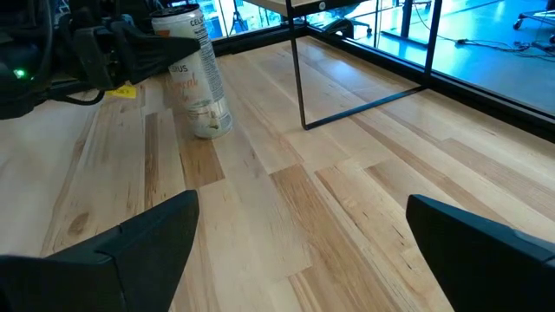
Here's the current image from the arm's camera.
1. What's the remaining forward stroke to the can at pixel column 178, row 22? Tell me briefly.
Around 22.0 centimetres to go.
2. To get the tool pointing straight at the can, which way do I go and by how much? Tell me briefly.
Move the gripper 11.7 centimetres left and 8.4 centimetres up.
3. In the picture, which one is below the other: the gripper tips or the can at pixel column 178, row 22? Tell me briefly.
In the picture, the gripper tips are below the can at pixel column 178, row 22.
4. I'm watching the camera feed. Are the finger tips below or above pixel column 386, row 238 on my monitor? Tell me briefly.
The finger tips appear above pixel column 386, row 238 in the photo.
